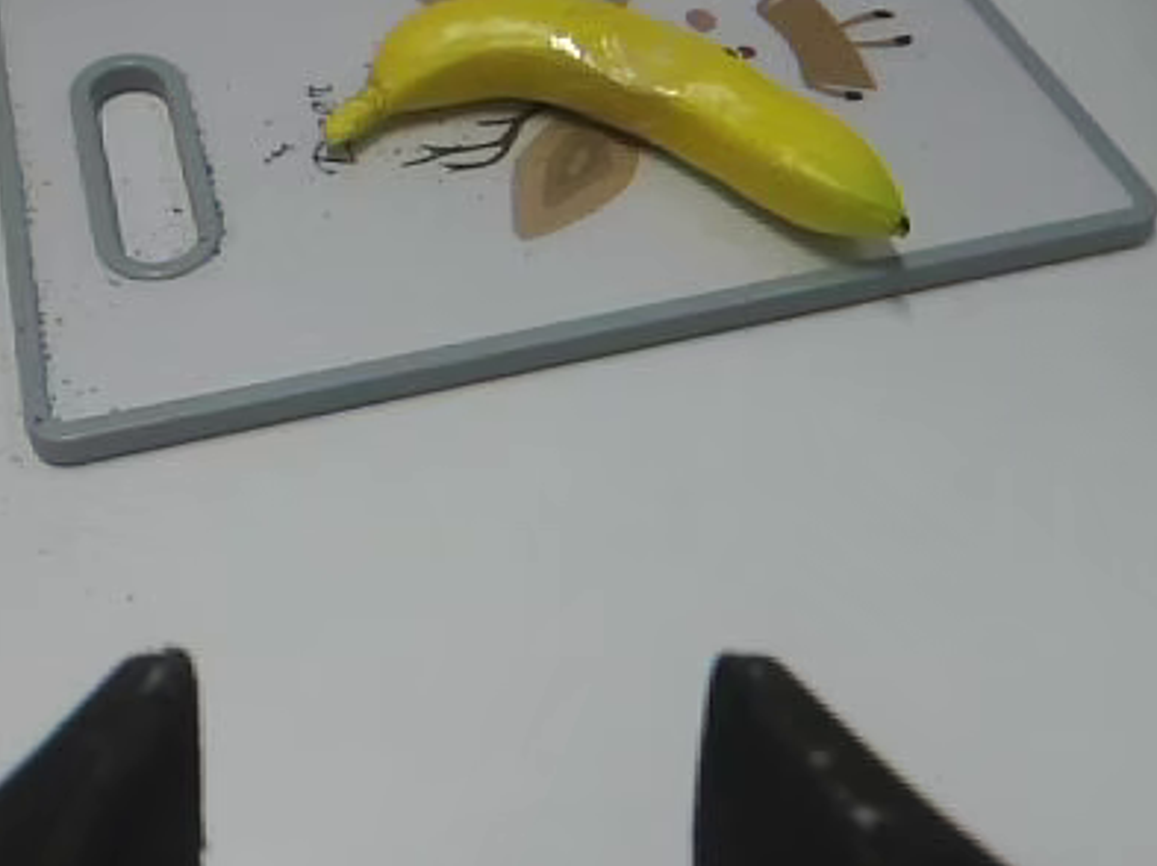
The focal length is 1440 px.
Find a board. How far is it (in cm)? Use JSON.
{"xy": [222, 281], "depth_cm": 43.4}
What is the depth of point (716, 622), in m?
0.365
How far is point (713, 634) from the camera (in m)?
0.363
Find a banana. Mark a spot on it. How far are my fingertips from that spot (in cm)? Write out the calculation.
Where the fingertips would meet: at (449, 770), depth ≈ 12.0 cm
Banana: at (613, 66), depth ≈ 45.1 cm
Ahead = object depth - fingertip depth = 45.1 - 12.0 = 33.1 cm
Right of the fingertips ≈ 5.7 cm
Down from the fingertips ≈ -13.0 cm
Straight-line distance = √(ahead² + right² + down²) = √(33.1² + 5.7² + (-13.0)²) = 36.0 cm
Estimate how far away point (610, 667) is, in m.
0.357
